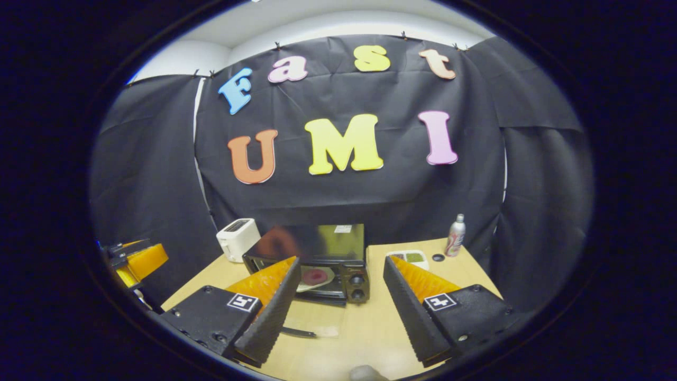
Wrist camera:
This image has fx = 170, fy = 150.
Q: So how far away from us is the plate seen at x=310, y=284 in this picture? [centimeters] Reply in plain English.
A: It's roughly 41.8cm from the lens.
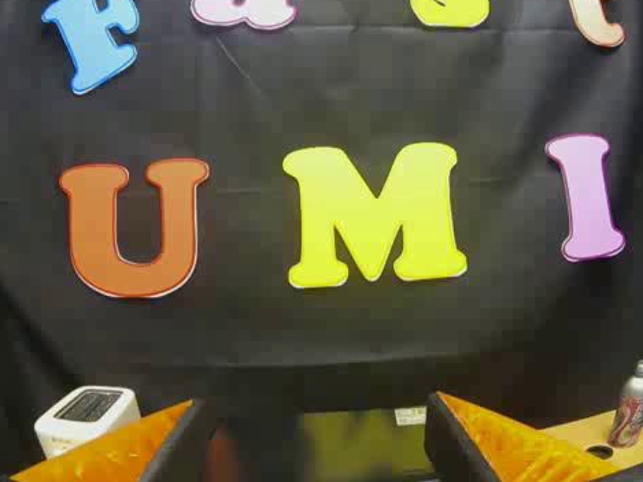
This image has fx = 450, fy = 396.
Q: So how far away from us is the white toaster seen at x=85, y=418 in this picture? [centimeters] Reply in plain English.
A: It's roughly 51.0cm from the lens.
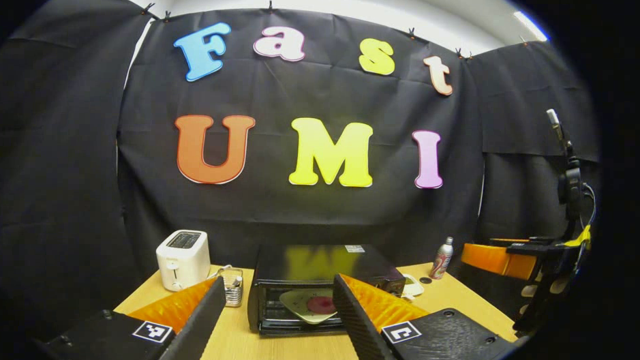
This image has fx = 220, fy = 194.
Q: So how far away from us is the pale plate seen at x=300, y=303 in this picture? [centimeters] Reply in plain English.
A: It's roughly 42.7cm from the lens.
